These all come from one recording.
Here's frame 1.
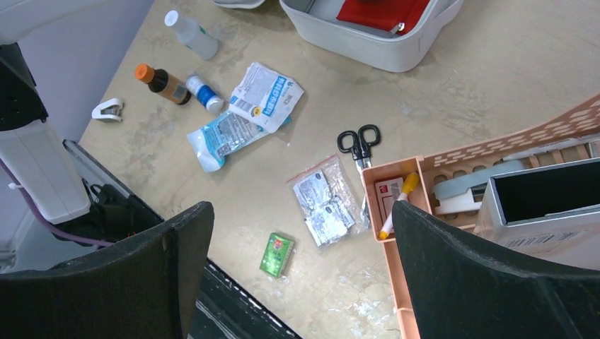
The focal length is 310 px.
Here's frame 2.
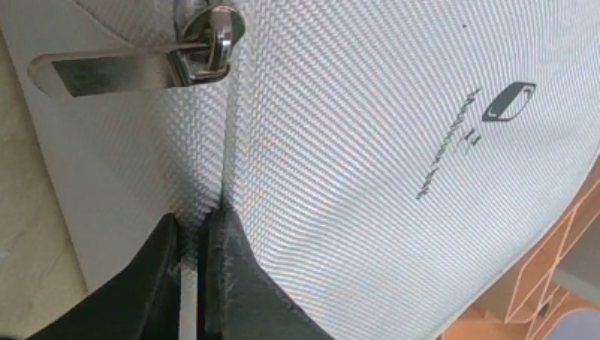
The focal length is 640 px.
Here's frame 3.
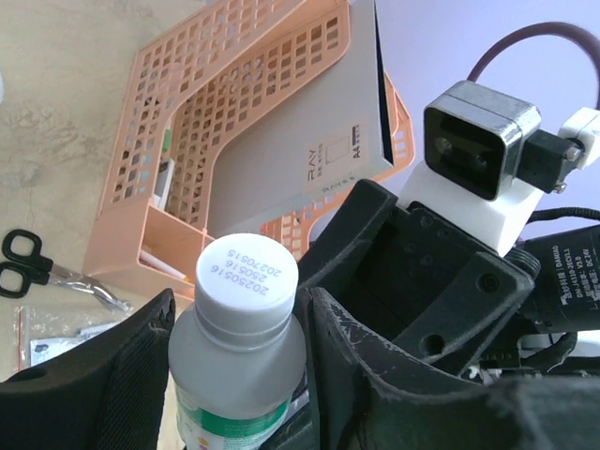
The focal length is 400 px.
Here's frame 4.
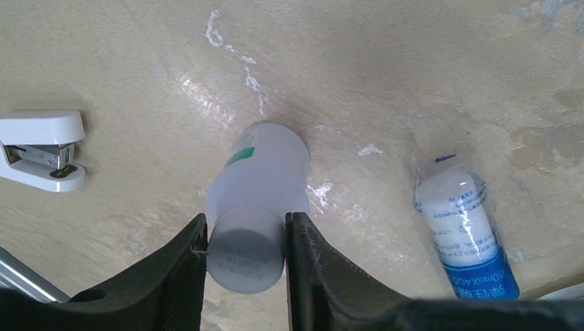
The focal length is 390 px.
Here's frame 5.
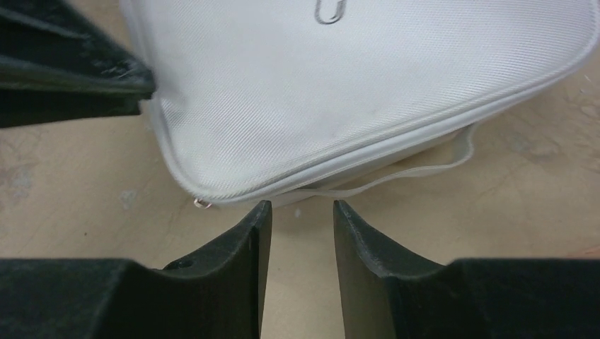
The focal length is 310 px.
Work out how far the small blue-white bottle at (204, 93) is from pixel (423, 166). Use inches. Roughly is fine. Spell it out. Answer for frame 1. Fifteen inches
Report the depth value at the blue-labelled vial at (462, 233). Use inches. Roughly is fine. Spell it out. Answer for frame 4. Eight inches
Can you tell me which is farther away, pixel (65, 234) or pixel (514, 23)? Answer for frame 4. Pixel (65, 234)
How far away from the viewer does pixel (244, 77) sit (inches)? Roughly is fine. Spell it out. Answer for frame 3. Twenty inches
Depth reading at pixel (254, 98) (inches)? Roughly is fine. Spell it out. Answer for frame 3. Nineteen inches
